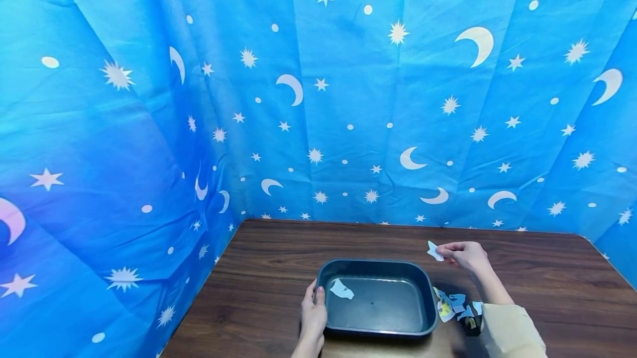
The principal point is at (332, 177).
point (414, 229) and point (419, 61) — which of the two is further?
point (414, 229)

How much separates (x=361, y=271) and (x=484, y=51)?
1.908 ft

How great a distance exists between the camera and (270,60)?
51.4cm

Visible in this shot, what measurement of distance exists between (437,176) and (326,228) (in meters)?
0.363

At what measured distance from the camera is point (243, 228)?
78.4 centimetres

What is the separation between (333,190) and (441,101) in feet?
1.198

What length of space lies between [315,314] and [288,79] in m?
0.528

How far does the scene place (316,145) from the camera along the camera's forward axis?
0.614m

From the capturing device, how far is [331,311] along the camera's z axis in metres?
0.536

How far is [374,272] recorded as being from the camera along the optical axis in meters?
0.600

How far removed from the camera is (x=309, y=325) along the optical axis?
1.423 feet

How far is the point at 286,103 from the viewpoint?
56.2cm

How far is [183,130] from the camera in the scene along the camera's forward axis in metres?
0.465

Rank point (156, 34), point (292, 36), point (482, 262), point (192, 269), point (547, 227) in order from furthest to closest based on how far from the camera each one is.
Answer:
point (547, 227)
point (192, 269)
point (292, 36)
point (482, 262)
point (156, 34)

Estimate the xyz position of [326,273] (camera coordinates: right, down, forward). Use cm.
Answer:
(-1.3, 24.5, 56.3)

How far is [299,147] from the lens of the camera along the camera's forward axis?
24.54 inches

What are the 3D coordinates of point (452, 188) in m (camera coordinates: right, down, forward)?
(0.308, 0.031, 0.624)

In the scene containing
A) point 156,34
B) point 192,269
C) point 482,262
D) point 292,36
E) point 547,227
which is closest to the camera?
point 156,34

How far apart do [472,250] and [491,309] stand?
0.375 feet

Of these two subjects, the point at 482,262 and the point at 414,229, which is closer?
the point at 482,262

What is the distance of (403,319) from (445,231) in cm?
31.0

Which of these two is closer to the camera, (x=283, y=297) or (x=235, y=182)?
(x=283, y=297)

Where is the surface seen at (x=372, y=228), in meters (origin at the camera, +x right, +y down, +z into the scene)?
(0.122, 0.171, 0.741)
